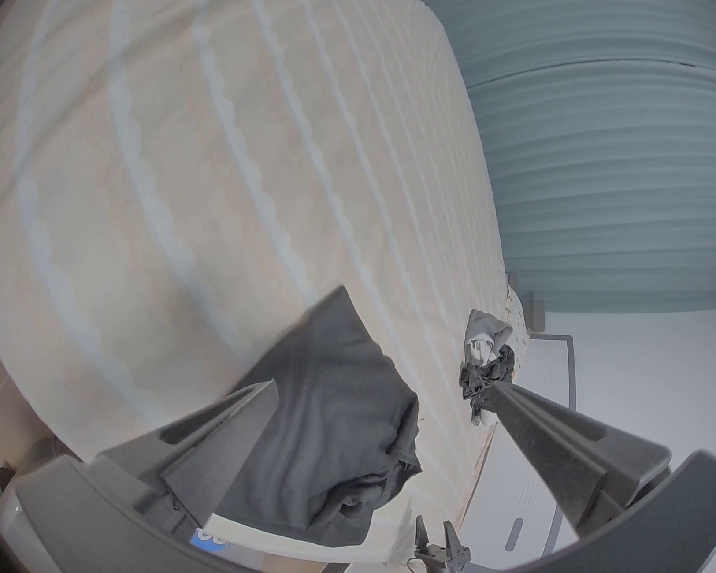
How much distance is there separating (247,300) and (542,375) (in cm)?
158.9

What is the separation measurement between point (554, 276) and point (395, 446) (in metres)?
1.75

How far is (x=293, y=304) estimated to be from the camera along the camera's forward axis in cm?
19.9

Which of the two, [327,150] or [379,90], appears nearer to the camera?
[327,150]

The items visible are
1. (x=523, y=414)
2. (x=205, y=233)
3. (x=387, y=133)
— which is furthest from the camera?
(x=387, y=133)

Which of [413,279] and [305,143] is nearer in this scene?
[305,143]

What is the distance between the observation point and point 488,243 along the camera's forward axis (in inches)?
33.86

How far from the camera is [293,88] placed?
0.18 metres

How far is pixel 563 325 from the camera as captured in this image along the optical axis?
1294 millimetres

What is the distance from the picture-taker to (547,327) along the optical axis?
1346 mm

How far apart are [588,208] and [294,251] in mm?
1695

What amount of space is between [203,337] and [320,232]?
0.14m

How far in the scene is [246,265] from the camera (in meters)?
0.17

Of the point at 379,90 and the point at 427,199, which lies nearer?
the point at 379,90

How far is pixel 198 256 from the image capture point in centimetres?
13.9

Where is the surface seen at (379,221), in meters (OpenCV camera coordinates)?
(0.027, -0.084, 0.289)

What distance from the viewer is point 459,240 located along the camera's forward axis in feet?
1.77

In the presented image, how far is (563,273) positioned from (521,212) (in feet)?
1.86

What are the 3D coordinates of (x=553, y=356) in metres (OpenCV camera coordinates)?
(1.250, 0.470, 1.130)

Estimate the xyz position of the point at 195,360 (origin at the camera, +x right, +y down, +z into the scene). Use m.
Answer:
(-0.112, 0.050, 0.136)

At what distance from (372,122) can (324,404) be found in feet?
1.16

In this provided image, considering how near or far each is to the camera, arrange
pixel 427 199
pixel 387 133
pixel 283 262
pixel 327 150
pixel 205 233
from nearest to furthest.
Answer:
1. pixel 205 233
2. pixel 283 262
3. pixel 327 150
4. pixel 387 133
5. pixel 427 199

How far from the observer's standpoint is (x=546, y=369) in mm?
1089
